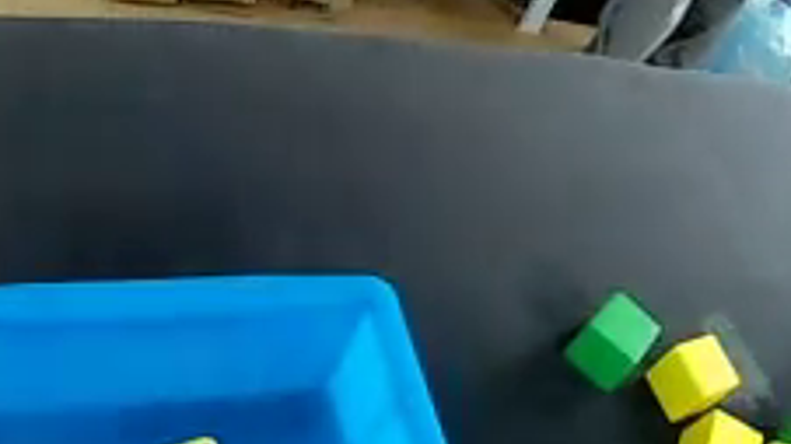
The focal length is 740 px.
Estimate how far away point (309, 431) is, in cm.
27.3
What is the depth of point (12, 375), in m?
0.21
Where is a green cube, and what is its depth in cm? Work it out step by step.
Position in the image: (614, 344)
Endpoints: (586, 371), (646, 312)
Apparent size = sqrt((646 - 586)**2 + (371 - 312)**2) = 84 px
Real size ~ 4.1 cm
Distance from the camera = focal length * real size / apparent size = 740 * 4.1 / 84 = 36.1 cm
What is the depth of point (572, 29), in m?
1.97
